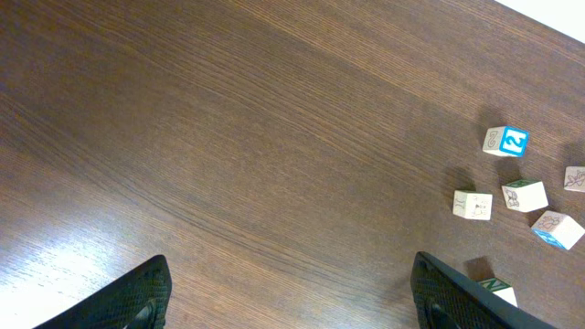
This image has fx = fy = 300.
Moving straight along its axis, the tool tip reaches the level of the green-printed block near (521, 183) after 243 mm.
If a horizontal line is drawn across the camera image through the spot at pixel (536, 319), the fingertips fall above it.
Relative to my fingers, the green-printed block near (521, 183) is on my right.
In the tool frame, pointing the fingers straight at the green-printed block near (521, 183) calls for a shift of 279 mm right and 105 mm down.
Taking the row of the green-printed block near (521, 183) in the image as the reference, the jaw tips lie below it.
